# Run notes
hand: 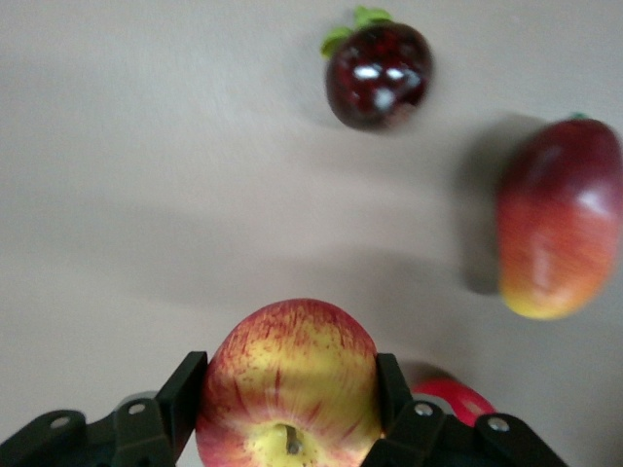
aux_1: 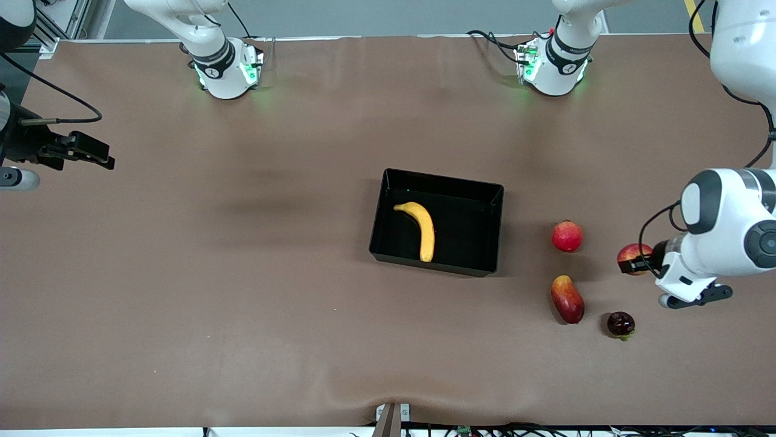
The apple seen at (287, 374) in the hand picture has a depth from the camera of 4.8 in.
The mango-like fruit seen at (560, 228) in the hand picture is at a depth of 8.0 in.
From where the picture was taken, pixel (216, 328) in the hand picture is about 12.1 in away.
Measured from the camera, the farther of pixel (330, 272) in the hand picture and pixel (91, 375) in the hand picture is pixel (91, 375) in the hand picture.
